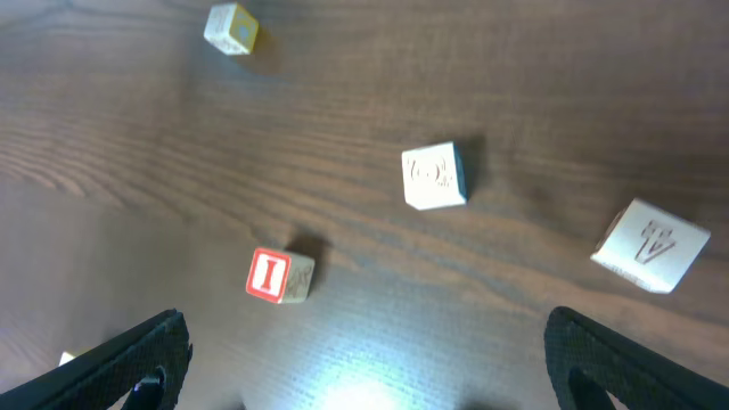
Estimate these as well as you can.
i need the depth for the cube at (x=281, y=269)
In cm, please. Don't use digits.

twenty-four centimetres

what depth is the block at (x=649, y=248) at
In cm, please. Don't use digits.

sixteen centimetres

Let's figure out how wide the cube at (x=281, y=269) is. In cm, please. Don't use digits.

four centimetres

